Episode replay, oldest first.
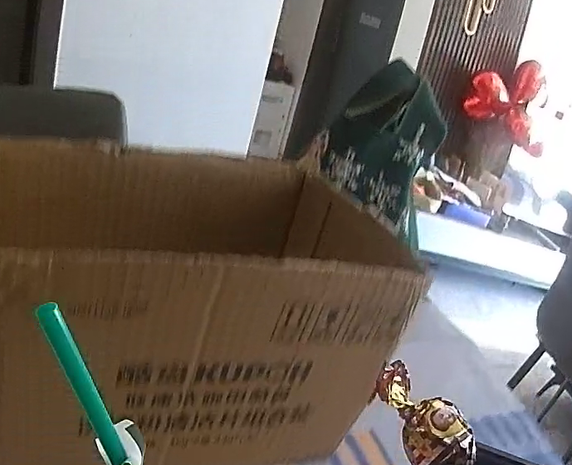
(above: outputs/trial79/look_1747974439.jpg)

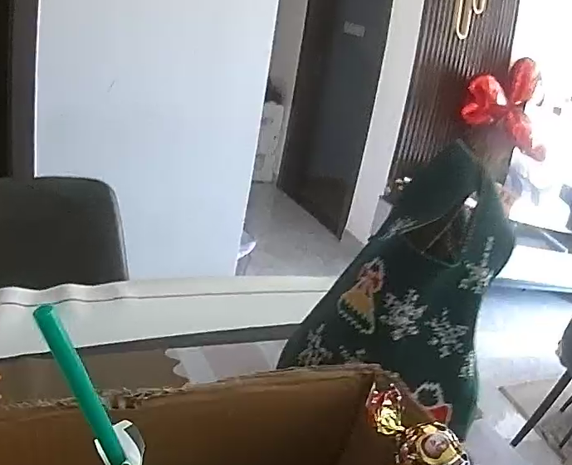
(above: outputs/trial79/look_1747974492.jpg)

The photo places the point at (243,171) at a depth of 4.8 feet.
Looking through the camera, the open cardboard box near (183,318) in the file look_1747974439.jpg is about 0.7 feet away.
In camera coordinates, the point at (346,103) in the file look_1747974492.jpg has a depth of 11.0 feet.
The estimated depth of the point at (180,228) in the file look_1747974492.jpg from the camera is 4.8 feet.
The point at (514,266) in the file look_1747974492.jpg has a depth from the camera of 9.0 feet.
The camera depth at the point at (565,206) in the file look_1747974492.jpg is 10.9 feet.
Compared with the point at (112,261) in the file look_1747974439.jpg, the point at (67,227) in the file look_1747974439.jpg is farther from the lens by 0.4 feet.
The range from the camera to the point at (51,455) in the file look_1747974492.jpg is 0.6 feet.
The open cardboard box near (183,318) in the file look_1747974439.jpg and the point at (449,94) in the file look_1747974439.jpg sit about 9.0 feet from each other.
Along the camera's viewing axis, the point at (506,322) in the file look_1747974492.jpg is 8.6 feet out.
